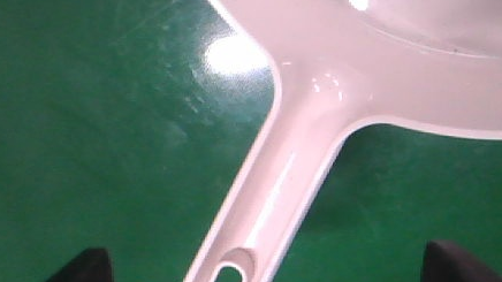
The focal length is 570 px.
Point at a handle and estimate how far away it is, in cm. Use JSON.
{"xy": [307, 126], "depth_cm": 20.6}
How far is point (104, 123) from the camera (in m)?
0.320
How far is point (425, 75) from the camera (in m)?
0.215
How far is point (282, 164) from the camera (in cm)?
20.9
